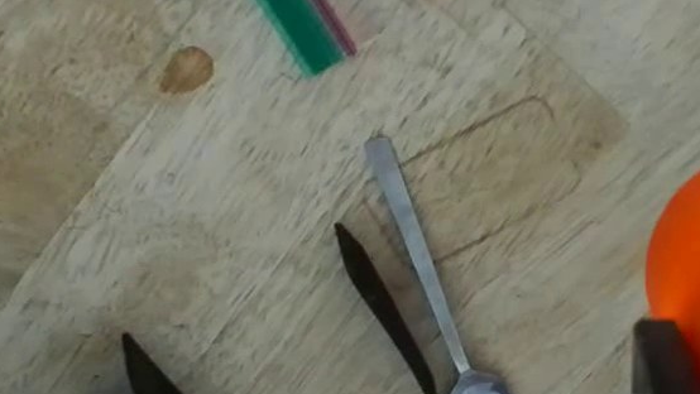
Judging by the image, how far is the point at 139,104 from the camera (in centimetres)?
31.2

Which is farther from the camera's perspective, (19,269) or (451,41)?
(19,269)

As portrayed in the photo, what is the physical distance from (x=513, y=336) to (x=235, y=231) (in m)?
0.11

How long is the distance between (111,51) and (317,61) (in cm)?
6.1

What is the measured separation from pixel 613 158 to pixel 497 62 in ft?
0.19

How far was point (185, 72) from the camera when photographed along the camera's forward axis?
1.011 ft

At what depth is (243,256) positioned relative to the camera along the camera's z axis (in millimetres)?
336

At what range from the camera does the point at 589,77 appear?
1.038ft

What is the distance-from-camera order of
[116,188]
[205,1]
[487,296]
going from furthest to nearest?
[487,296] > [116,188] > [205,1]

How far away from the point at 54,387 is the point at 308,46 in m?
0.16

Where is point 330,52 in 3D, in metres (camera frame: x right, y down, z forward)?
(-0.005, -0.046, 0.307)

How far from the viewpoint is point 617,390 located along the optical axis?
376mm

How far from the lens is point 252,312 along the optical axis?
1.138ft

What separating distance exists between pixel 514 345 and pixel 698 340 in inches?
8.52

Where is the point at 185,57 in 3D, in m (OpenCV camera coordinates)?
(-0.049, -0.042, 0.306)

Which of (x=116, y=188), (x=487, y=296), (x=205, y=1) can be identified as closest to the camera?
(x=205, y=1)

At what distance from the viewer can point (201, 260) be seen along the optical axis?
1.104 feet

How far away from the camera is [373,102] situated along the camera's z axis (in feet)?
1.04

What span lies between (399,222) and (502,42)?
2.86 inches

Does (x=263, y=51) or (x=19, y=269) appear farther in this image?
(x=19, y=269)

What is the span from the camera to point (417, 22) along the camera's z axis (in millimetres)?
305

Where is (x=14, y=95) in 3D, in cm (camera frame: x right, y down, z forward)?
(-9.9, -3.0, 30.8)

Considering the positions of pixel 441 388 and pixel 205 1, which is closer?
pixel 205 1
